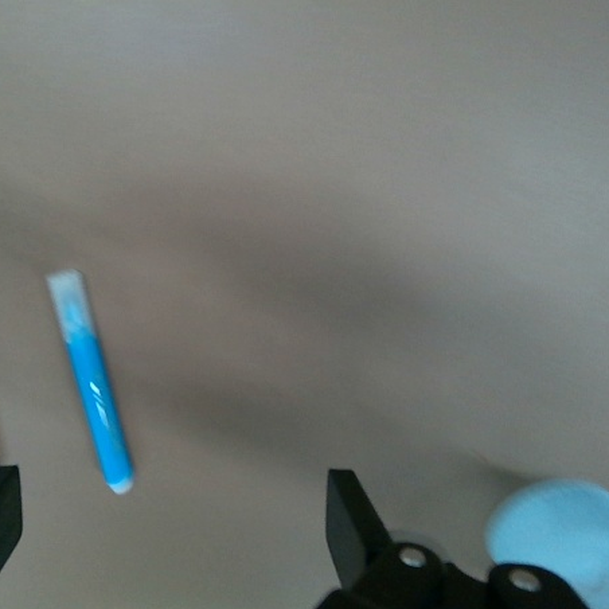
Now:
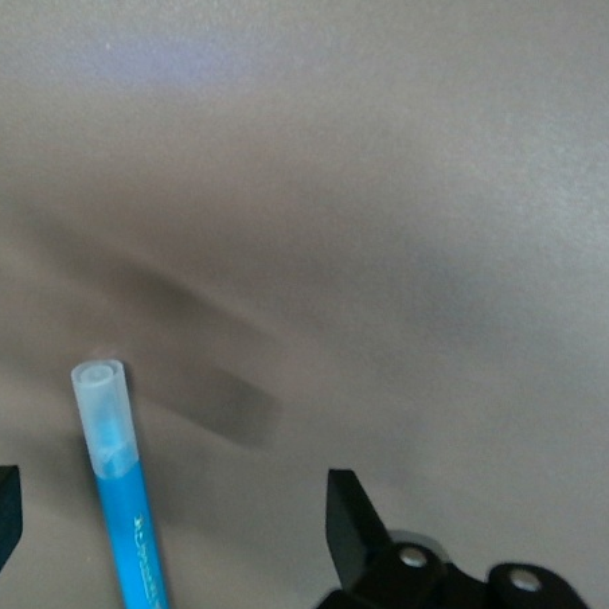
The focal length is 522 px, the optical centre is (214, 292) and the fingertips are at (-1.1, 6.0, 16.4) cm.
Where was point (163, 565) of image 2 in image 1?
[116, 408]
